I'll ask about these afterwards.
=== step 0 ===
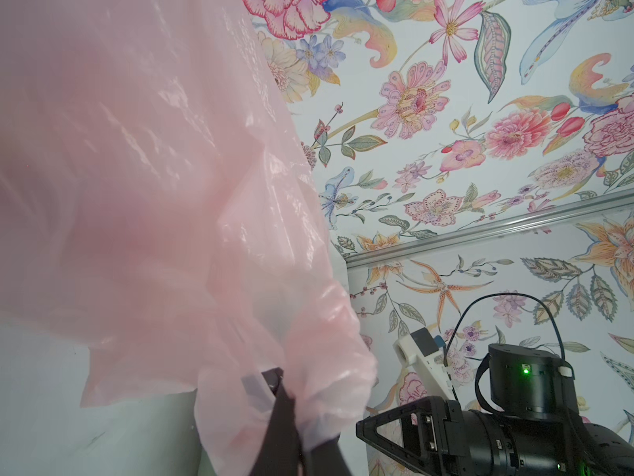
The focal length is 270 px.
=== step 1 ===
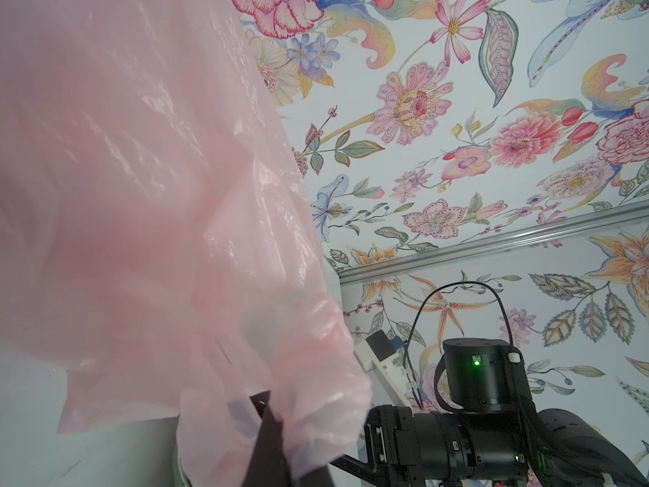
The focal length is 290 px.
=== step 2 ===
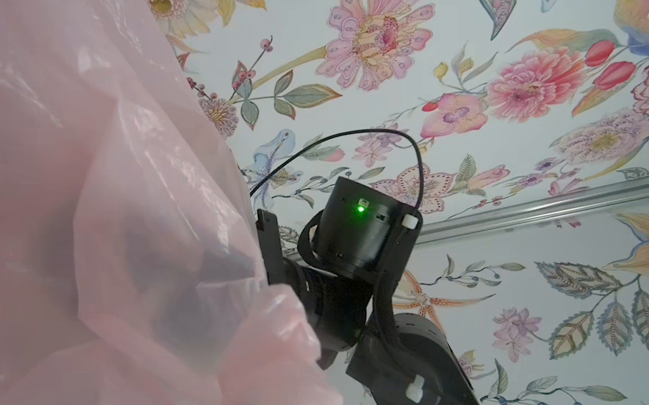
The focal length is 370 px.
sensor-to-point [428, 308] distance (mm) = 836
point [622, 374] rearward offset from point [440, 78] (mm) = 141
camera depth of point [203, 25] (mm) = 441
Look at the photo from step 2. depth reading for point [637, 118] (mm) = 705
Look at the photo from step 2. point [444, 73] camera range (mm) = 577
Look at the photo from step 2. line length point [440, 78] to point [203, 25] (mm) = 338
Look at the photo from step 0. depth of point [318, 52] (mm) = 437
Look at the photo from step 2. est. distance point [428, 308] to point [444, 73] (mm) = 461
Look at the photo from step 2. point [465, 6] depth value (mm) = 499
